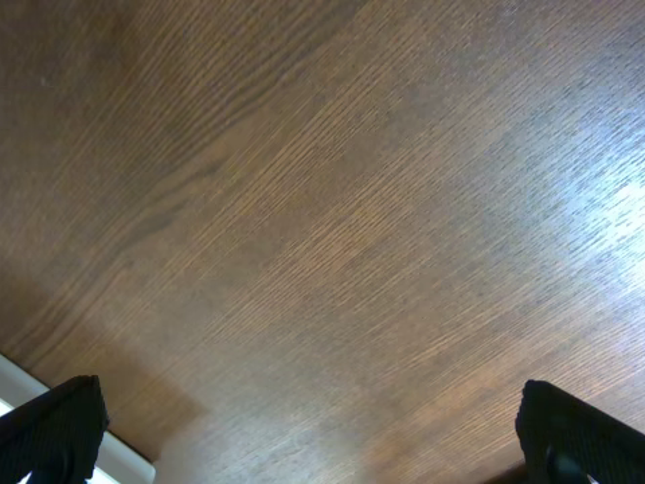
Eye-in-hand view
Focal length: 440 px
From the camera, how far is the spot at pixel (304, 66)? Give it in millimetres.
235 mm
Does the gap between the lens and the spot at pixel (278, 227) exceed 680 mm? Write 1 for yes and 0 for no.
0
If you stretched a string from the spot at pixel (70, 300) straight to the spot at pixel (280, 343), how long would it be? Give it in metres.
0.156 m
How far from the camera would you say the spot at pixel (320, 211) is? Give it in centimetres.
26.7 cm
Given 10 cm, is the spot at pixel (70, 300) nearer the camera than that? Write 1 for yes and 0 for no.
0
